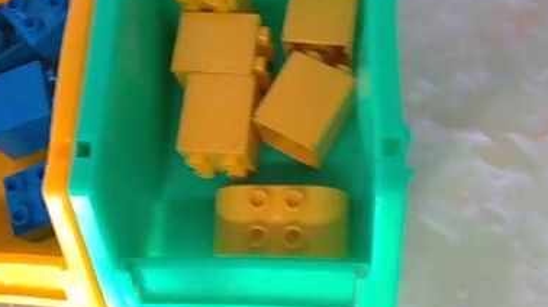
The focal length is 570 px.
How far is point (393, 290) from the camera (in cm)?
21.3
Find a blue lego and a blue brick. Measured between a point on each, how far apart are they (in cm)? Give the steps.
Blue lego: pixel (29, 216), depth ≈ 26.7 cm
Blue brick: pixel (35, 12), depth ≈ 28.2 cm
Offset in the image plane ≈ 10.1 cm
Depth offset = 28.2 - 26.7 = 1.5 cm
Straight-line distance = √(offset in the image plane² + depth offset²) = √(10.1² + 1.5²) = 10.2 cm
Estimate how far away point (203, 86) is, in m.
0.26
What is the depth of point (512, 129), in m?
0.27
